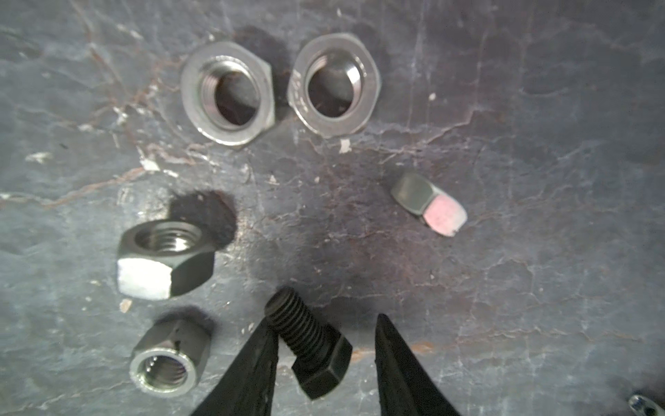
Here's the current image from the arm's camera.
(1) How far apart are the fingertips and the black screw at pixel x=312, y=346?
Solution: 12 mm, roughly.
